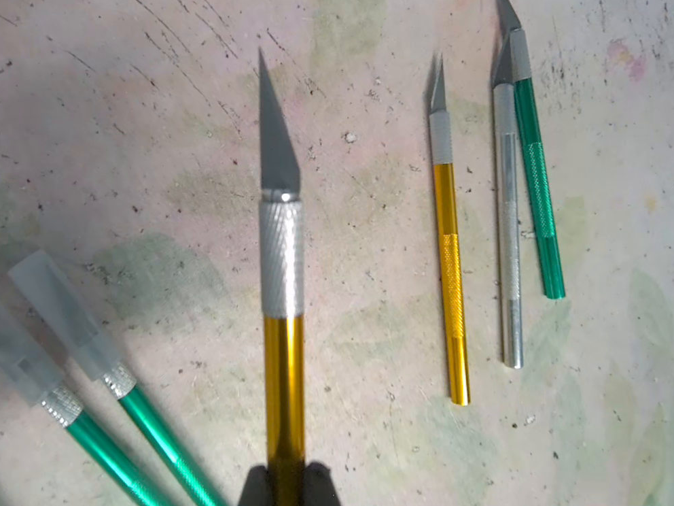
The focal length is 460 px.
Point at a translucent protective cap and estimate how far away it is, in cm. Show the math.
Pixel: (41, 281)
Opposite edges: (24, 259), (111, 370)
Apparent size = √((111 − 24)² + (370 − 259)²) = 141 px
Real size ≈ 3.9 cm
Depth = focal length × real size / apparent size = 460 × 3.9 / 141 = 12.7 cm
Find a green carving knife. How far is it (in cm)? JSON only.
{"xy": [526, 105], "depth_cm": 19.7}
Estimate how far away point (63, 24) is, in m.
0.142
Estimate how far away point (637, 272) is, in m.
0.227
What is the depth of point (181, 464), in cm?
15.0
